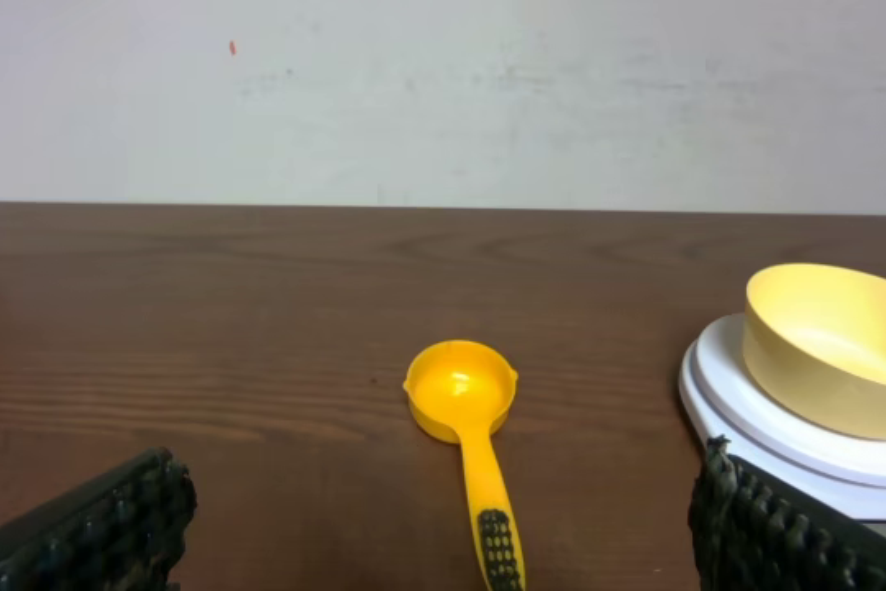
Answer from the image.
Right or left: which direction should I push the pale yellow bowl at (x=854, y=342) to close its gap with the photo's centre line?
Left

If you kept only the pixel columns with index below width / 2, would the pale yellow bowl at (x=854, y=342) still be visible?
No

